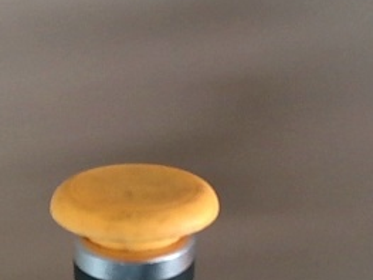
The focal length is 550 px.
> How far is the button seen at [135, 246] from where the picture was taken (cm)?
Somewhere near 12.6 cm.
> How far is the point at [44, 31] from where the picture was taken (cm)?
Somewhere near 32.5 cm.
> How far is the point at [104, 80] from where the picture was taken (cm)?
Somewhere near 33.2 cm.
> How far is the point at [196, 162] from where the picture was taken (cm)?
Somewhere near 34.4 cm.
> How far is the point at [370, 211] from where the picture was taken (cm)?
Somewhere near 34.7 cm.
